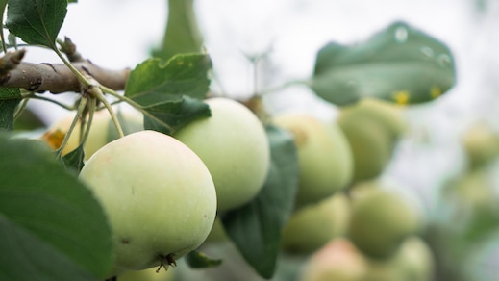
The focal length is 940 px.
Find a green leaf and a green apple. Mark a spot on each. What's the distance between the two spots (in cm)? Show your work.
Green leaf: pixel (267, 208), depth ≈ 35.3 cm
Green apple: pixel (152, 197), depth ≈ 27.7 cm
Offset across the image ≈ 3.1 cm
Depth offset = 35.3 − 27.7 = 7.6 cm
Total distance = √(offset across the image² + depth offset²) = √(3.1² + 7.6²) = 8.2 cm
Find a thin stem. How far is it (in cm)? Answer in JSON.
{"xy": [134, 105], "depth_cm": 31.1}
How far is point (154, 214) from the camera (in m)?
0.277
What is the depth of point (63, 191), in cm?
25.6
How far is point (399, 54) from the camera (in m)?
0.391
